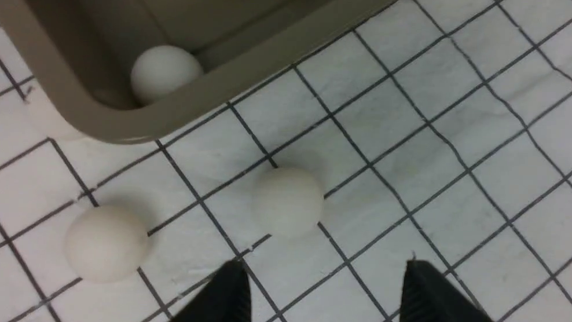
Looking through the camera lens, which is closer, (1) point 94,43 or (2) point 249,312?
(2) point 249,312

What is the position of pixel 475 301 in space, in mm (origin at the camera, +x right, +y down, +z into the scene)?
(108, 81, 294)

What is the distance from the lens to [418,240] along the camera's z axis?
30.4cm

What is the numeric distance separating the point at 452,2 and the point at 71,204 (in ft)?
0.885

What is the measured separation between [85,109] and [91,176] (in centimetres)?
9.1

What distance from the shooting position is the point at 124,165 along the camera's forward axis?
0.307 m

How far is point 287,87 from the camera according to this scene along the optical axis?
0.328 m

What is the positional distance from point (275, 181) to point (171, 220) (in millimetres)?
65

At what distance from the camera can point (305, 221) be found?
0.286 metres

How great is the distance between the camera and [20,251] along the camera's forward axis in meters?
0.292

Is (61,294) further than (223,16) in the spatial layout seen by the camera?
No

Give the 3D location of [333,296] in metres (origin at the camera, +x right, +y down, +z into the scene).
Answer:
(0.027, 0.077, 0.292)

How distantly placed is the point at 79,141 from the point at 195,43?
90 millimetres

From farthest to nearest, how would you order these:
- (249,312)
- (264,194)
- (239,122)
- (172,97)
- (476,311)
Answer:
(239,122)
(264,194)
(172,97)
(249,312)
(476,311)

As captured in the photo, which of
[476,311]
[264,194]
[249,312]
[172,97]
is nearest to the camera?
[476,311]

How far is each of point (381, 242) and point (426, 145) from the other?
6.9 cm

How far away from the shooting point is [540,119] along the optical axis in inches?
12.72

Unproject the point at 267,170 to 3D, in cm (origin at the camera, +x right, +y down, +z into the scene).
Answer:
(-1.1, 0.6, 31.1)

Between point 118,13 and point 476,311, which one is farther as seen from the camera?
point 118,13

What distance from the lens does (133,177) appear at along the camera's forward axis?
1.003 ft

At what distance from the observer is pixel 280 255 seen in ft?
0.975

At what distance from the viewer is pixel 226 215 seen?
302 millimetres

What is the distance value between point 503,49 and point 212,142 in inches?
7.80
